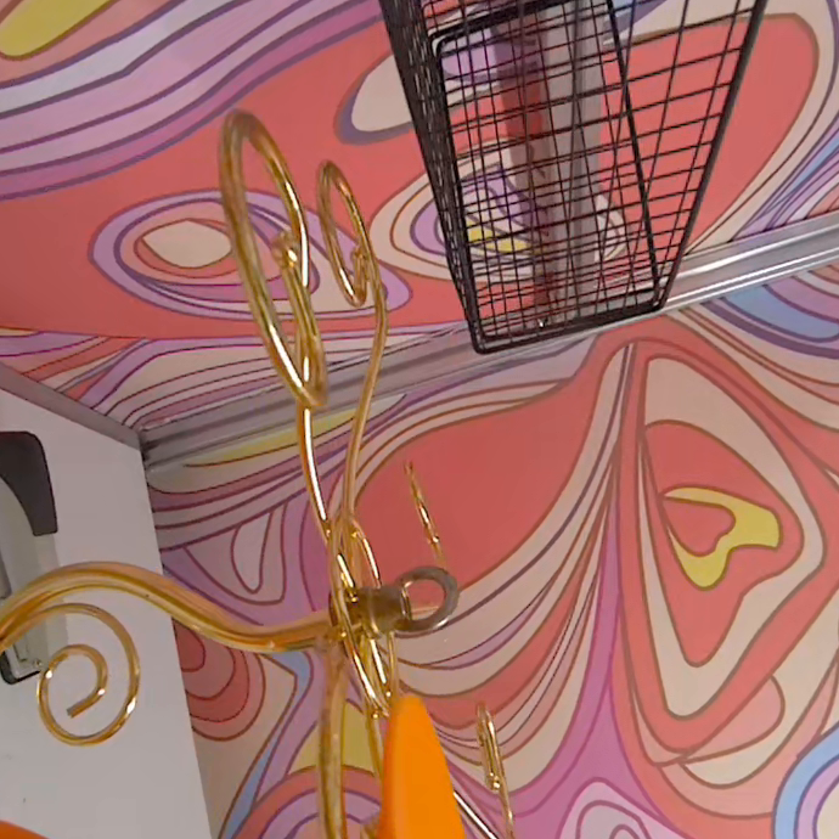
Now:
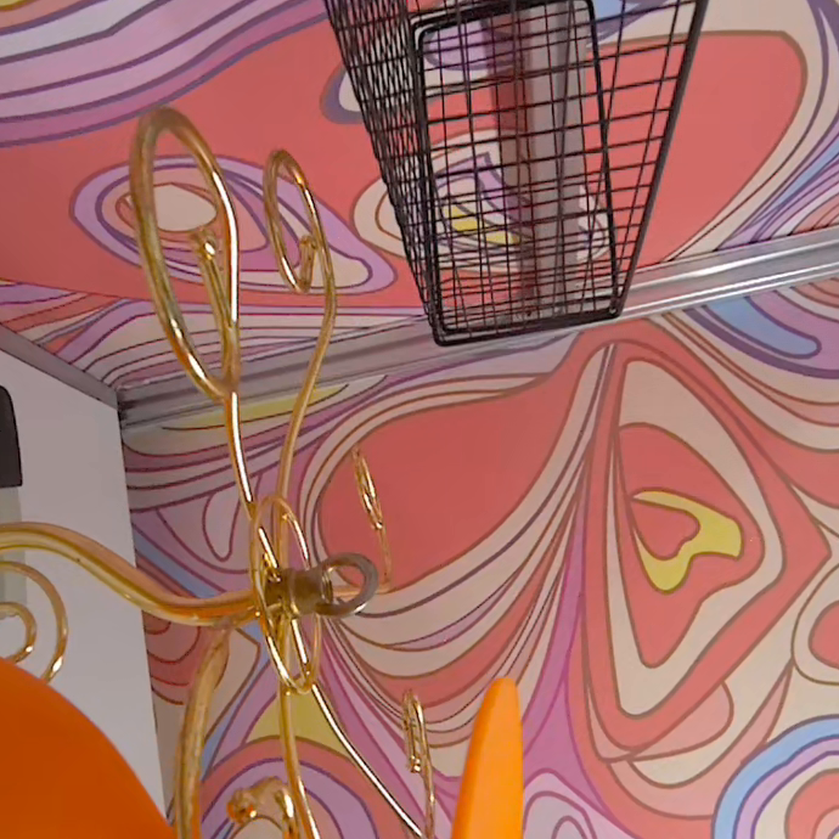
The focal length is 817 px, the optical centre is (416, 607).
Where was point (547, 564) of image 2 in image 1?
[582, 569]
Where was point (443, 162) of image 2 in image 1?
[463, 170]
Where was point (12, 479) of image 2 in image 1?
[48, 527]
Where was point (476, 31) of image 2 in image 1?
[486, 38]
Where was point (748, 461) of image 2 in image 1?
[779, 450]
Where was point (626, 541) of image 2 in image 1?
[661, 540]
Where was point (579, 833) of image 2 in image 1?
out of view
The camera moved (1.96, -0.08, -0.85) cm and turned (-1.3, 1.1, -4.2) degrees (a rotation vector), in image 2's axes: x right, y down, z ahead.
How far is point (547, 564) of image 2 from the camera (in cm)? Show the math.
In image 1: (582, 569)
Lens distortion: small
Corrected for the turn = (582, 569) rotated by (1.3, -1.1, 4.2) degrees = (569, 562)
Disparity in x = 569 − 547 = 22 px
Pixels from centre = 569 − 416 = 153 px
Depth = (focal length × move right − pixels from centre × move ahead) ÷ disparity = (817 × 1.96 − 153 × (-0.85)) ÷ 22 = (1601.32 − (-130.05)) ÷ 22 = 1731.37 ÷ 22 = 78.7 cm
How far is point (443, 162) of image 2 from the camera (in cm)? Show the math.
In image 1: (463, 170)
Lens distortion: small, but non-square pixels can throw off triangulation
Depth ≈ 57.7 cm
